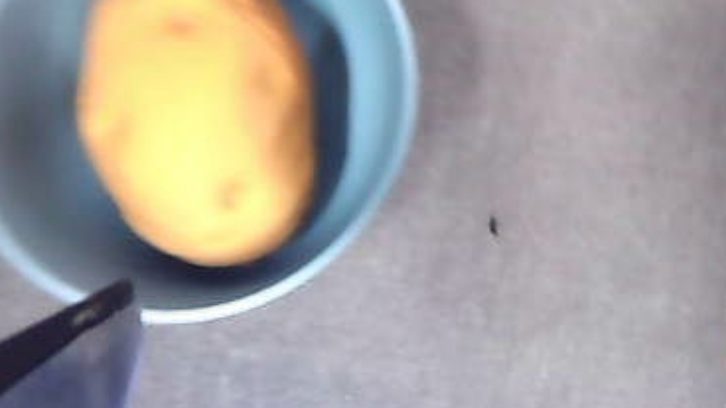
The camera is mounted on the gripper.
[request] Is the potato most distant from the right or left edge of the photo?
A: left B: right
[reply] B
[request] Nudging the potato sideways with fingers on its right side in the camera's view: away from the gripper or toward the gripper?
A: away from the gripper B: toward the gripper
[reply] A
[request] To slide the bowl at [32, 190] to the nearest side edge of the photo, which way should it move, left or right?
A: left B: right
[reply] A
